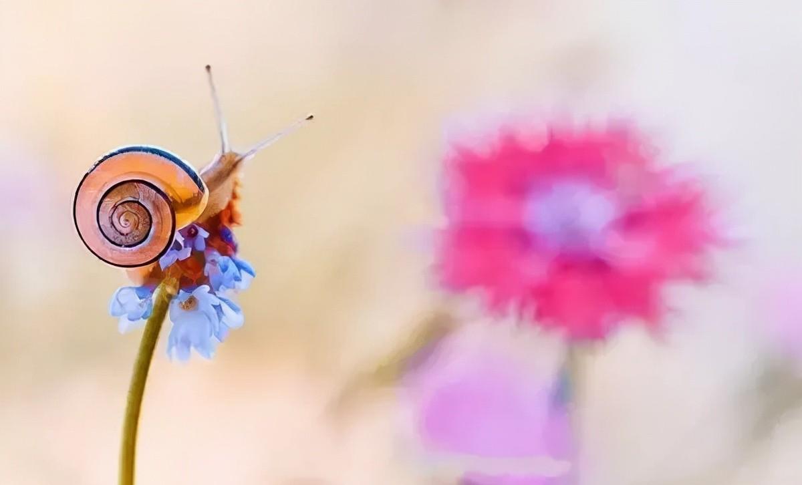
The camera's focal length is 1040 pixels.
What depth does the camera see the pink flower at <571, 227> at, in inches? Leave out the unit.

5.9

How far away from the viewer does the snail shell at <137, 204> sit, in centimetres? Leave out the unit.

14.1

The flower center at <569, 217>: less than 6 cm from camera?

No

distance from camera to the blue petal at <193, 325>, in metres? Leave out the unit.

0.153

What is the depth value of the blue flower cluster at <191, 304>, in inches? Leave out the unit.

5.9

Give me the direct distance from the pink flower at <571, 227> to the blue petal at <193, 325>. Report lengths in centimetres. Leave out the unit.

5.7

